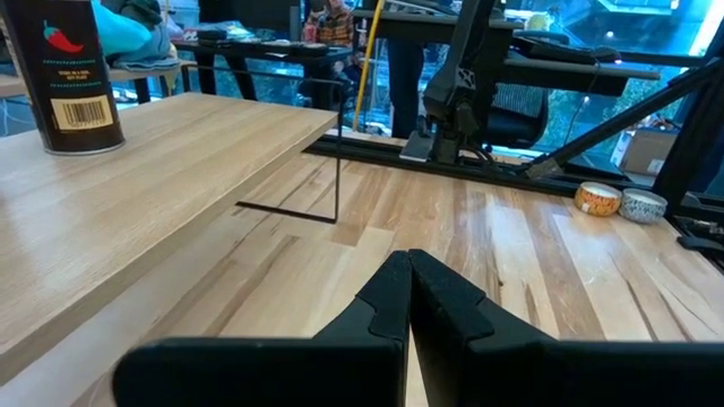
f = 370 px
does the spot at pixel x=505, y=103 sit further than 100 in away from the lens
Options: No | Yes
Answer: No
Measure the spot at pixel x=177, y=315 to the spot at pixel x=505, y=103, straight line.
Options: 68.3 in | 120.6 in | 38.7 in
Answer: 68.3 in
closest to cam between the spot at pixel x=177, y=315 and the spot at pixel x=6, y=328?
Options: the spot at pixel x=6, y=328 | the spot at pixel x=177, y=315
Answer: the spot at pixel x=6, y=328
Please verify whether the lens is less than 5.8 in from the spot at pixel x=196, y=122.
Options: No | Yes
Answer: No
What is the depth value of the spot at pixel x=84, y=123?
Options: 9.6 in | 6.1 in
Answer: 9.6 in
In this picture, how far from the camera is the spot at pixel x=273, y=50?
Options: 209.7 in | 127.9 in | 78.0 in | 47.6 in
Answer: 78.0 in
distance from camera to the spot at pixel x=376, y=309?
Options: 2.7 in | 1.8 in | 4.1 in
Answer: 2.7 in
